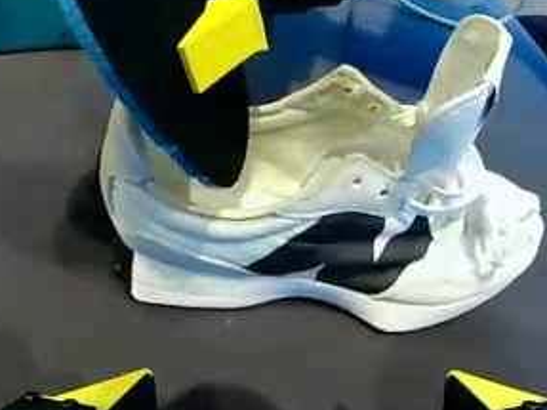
Q1. Point 237,145 — depth?
1) 0.12 m 2) 0.05 m 3) 0.18 m 4) 0.08 m
A1. 3

Q2. What's the camera's distance to point 77,260?
1) 0.12 m 2) 0.24 m
A2. 2

Q3. How far off is point 298,393 from point 27,54?
1) 0.44 m 2) 0.78 m 3) 0.24 m 4) 1.41 m
A3. 1

Q4. what depth is point 406,69 at
1) 0.22 m 2) 0.43 m
A4. 2

